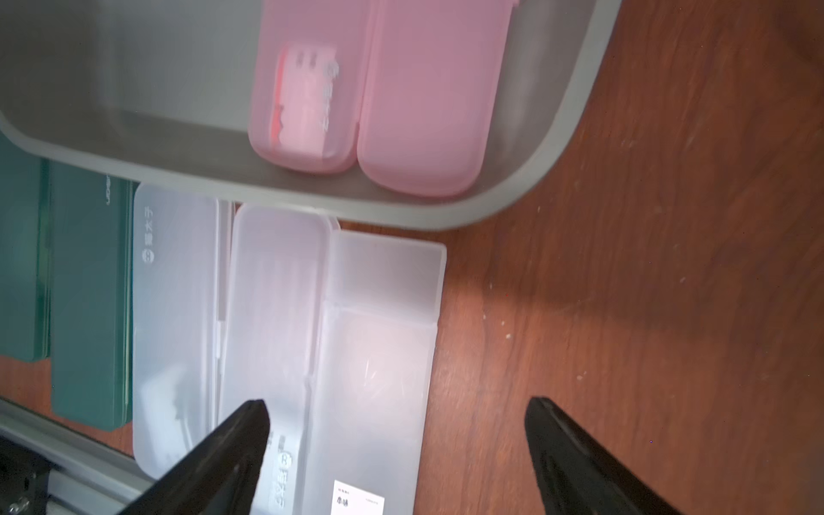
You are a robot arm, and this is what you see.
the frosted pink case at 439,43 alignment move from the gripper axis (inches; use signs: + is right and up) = (0.7, 4.5)
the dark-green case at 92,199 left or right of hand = left
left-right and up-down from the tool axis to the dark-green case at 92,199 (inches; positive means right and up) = (-9.0, 1.1)
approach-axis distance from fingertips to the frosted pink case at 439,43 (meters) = 0.122
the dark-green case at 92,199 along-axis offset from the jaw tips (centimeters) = 14.3
